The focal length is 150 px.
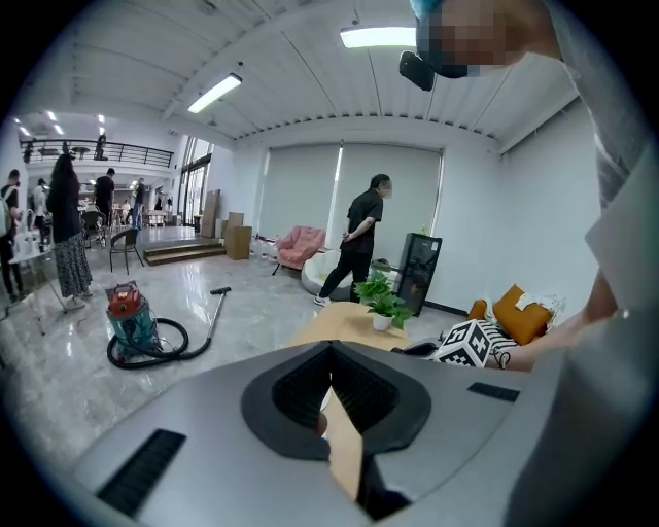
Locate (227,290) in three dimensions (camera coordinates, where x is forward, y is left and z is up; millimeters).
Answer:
(1744, 1259, -318)

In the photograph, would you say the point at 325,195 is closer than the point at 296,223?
Yes

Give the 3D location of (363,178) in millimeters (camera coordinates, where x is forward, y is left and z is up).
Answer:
(2469, -635, 1518)

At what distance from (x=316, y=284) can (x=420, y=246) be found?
4.612 feet

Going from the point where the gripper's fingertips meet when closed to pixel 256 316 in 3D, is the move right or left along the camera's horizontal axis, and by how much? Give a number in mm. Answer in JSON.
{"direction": "left", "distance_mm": 712}

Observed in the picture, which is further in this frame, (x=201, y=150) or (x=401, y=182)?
(x=201, y=150)

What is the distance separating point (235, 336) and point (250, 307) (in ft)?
1.554

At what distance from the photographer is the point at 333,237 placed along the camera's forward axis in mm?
2863

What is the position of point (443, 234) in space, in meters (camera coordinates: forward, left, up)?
(2.042, -1.772, 0.481)

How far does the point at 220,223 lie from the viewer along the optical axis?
3599 millimetres

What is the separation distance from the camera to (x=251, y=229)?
124.05 inches

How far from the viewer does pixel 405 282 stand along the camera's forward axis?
6.118 feet

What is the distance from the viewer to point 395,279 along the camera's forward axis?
2322 millimetres

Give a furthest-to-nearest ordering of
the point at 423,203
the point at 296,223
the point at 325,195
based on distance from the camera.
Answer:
1. the point at 296,223
2. the point at 325,195
3. the point at 423,203

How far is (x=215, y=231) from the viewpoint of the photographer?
361.8 cm

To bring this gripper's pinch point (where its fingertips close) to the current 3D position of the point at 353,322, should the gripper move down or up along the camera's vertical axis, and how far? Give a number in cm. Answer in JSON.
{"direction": "down", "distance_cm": 26.4}

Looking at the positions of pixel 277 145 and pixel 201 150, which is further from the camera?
pixel 201 150

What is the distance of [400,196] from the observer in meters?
2.307

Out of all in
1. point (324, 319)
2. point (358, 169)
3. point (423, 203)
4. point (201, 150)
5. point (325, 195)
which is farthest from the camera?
point (201, 150)

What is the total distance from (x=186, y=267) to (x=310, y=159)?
306.2 cm

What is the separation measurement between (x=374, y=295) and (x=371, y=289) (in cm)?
4.4

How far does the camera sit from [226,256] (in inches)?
122.19

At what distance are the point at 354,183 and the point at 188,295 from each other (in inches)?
117.23

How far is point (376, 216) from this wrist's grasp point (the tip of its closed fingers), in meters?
1.490

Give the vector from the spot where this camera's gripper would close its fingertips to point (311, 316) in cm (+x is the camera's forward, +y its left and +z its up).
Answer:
(151.8, 18.1, -49.9)

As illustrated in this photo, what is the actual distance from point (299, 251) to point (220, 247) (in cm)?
229.2

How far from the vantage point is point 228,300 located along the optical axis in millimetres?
1592
